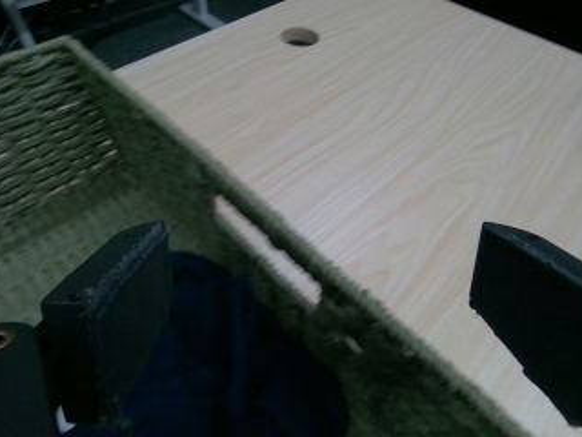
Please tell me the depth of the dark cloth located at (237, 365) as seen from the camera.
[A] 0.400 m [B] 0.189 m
B
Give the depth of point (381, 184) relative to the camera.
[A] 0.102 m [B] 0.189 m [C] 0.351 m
C
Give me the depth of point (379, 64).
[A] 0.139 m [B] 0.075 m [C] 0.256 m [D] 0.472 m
D
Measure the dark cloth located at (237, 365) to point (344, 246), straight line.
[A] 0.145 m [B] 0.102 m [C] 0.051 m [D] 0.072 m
A
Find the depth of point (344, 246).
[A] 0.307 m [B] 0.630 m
A
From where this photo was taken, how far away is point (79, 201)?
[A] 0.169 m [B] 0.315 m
B
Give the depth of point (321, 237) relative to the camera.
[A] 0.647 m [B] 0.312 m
B
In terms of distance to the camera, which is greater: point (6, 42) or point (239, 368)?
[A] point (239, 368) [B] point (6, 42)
B
